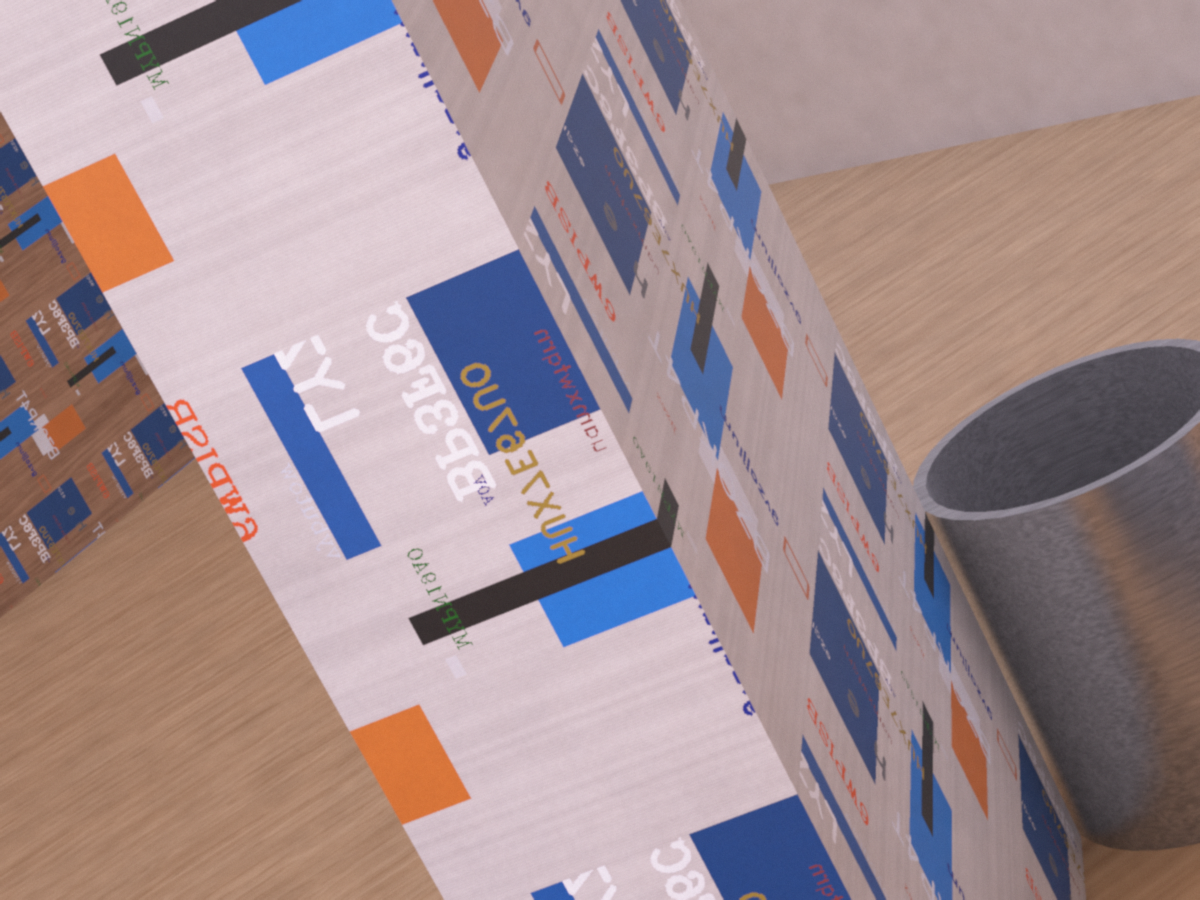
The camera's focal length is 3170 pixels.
<question>How much further away from here is the spot at pixel 854,348 than the spot at pixel 987,411 (cm)? Format: JSON</question>
<answer>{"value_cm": 288.9}</answer>
<question>depth of the spot at pixel 536,499
Give it in cm. Format: JSON</question>
<answer>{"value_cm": 44.4}</answer>
<question>In terms of depth, which comes first from the camera: the spot at pixel 903,299 or the spot at pixel 1009,427? Format: JSON</question>
<answer>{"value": "spot at pixel 1009,427"}</answer>
<question>Report the point-to-point distance between the spot at pixel 854,348 and the spot at pixel 987,411. Give it in cm. Format: JSON</question>
<answer>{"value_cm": 289.8}</answer>
<question>What depth does the camera see the spot at pixel 637,860 at (cm)? Format: JSON</question>
<answer>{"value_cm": 46.6}</answer>
<question>What is the distance between the camera and the spot at pixel 927,332 (cm)? Format: JSON</question>
<answer>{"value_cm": 350.8}</answer>
<question>How much distance lies between the spot at pixel 903,299 and the spot at pixel 1009,427, point to point (cm)? Format: JSON</question>
<answer>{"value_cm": 297.3}</answer>
<question>Distance from the spot at pixel 536,499 to the spot at pixel 637,860 (cm)? Format: JSON</question>
<answer>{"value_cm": 5.9}</answer>
